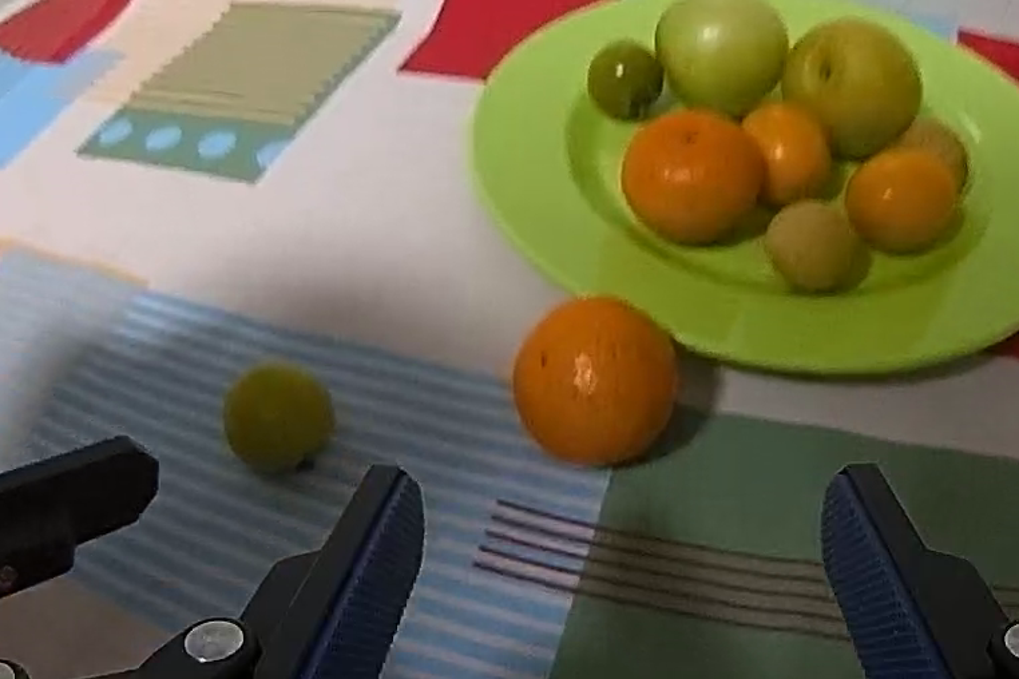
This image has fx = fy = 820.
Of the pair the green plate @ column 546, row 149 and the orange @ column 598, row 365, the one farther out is the green plate.
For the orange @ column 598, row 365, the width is 4 centimeters.
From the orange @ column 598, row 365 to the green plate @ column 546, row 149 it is 11 centimeters.
